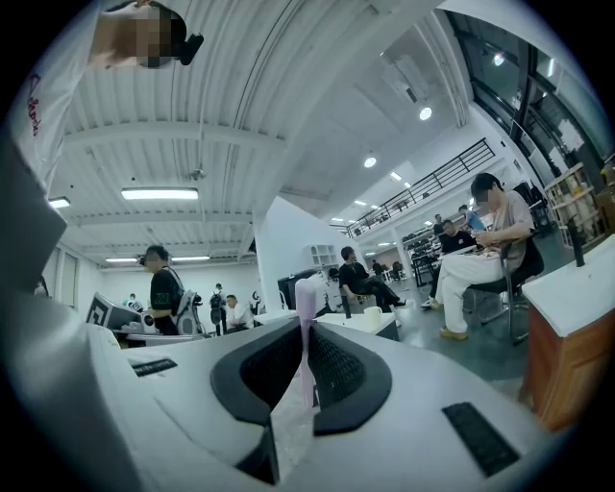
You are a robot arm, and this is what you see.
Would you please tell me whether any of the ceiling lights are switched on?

Yes, several are lit.

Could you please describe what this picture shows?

A fisheye view of a bright, white indoor workspace where several people sit or stand, with a gripper in the foreground around a pale purple object.

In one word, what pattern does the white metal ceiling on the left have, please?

Ridged

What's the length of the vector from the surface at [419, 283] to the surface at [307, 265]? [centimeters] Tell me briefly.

About 295 cm apart.

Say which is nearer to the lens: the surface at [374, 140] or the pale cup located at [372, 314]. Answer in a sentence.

The pale cup located at [372, 314] is nearer the lens.

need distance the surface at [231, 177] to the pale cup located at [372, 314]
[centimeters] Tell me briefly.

Roughly 242 cm in a straight line.

